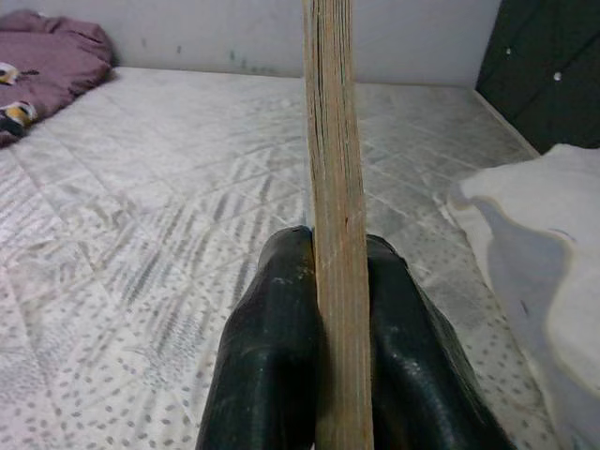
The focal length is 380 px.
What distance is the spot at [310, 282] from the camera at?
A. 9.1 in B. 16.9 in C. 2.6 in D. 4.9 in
C
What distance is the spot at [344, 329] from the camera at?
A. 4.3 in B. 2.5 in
B
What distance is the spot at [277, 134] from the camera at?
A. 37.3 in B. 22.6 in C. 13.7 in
A
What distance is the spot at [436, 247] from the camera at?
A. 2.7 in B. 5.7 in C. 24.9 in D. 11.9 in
C
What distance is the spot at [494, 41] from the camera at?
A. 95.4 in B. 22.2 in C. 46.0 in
C
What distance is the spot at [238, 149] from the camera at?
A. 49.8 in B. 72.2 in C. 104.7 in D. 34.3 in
D
